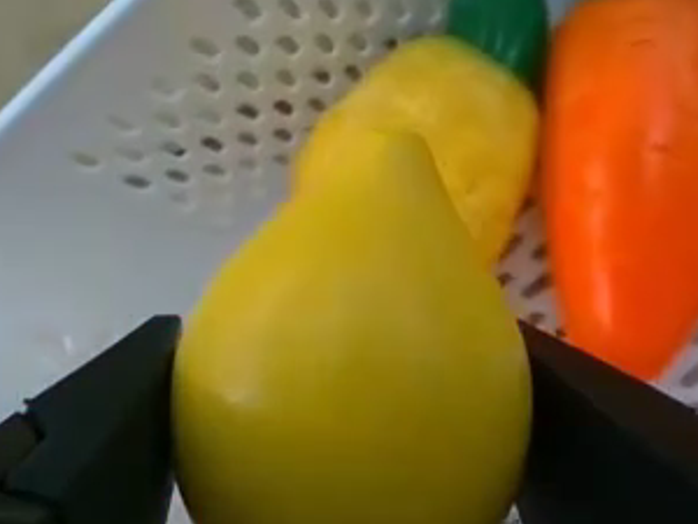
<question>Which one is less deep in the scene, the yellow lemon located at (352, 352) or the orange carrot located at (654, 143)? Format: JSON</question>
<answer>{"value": "yellow lemon"}</answer>
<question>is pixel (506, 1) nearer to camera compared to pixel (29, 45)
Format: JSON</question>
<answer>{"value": true}</answer>
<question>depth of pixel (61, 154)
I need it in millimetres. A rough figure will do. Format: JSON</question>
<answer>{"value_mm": 139}</answer>
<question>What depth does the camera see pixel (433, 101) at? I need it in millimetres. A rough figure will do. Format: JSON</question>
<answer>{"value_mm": 149}</answer>
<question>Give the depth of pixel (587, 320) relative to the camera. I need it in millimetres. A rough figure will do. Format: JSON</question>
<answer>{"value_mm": 150}</answer>
